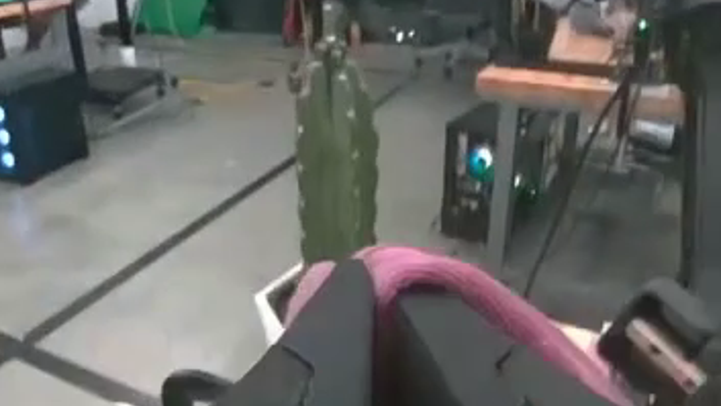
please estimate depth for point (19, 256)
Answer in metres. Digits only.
2.59

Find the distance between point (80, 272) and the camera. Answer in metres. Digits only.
2.50

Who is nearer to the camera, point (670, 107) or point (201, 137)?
point (670, 107)

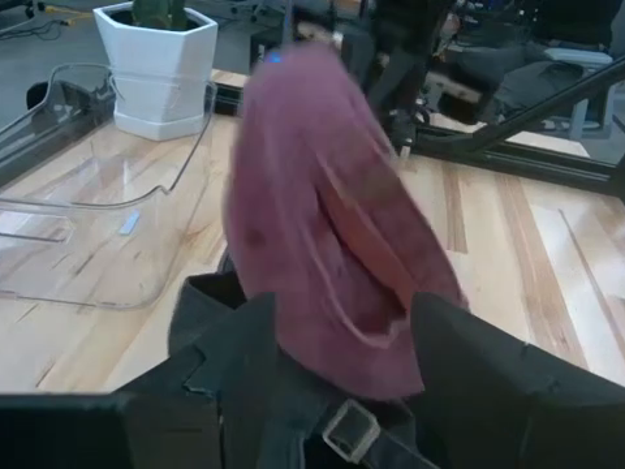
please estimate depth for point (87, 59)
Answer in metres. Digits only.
3.08

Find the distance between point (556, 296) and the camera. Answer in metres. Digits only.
0.41

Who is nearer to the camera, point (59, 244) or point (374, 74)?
point (59, 244)

